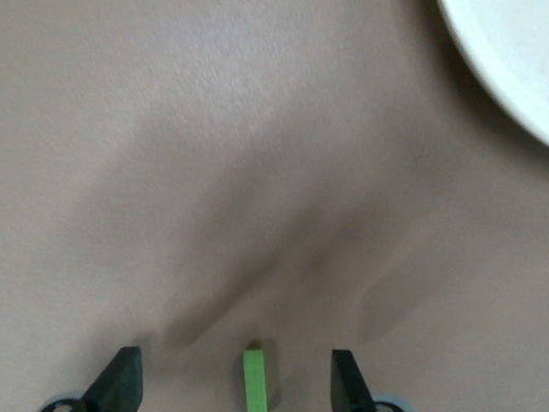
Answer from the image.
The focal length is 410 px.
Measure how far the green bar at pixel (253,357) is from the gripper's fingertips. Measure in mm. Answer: About 6 millimetres
